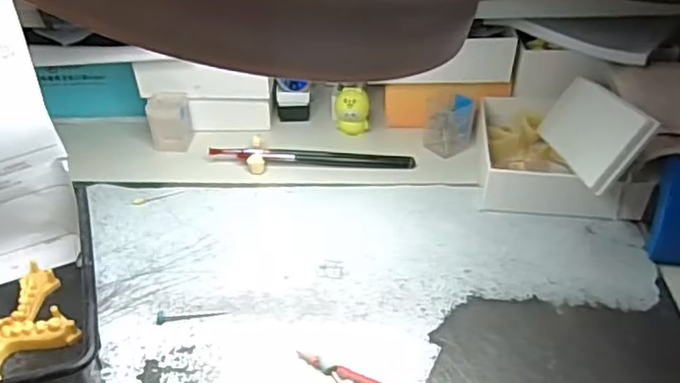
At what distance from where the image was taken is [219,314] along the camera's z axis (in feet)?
1.418

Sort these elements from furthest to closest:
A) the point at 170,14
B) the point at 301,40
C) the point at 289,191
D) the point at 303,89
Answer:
the point at 303,89
the point at 289,191
the point at 301,40
the point at 170,14

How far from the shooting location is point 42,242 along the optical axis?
0.465 m

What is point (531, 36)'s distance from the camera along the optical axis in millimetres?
584

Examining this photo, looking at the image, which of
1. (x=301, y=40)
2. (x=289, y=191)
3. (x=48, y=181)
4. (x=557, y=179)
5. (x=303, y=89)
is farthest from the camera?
(x=303, y=89)

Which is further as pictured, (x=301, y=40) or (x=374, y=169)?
(x=374, y=169)

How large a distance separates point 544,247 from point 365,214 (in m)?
0.144

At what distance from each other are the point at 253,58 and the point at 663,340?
354 millimetres

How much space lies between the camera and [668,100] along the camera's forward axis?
19.10 inches

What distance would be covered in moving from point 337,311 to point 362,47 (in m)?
0.251

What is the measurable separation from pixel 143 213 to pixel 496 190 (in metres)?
0.302

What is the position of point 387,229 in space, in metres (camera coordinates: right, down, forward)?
(0.039, 0.032, 0.502)

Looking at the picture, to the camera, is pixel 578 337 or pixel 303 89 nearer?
pixel 578 337

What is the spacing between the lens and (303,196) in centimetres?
54.0

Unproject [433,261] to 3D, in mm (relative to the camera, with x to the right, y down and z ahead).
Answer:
(71, 55, 471)

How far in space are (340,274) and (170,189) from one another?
0.193 metres

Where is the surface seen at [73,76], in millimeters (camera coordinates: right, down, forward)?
(-286, -123, 645)

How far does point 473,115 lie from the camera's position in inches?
23.29

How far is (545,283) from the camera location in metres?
0.453

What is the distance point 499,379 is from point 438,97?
30.9 centimetres

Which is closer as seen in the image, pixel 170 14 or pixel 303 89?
pixel 170 14

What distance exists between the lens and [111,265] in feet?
1.554

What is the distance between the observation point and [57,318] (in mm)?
404
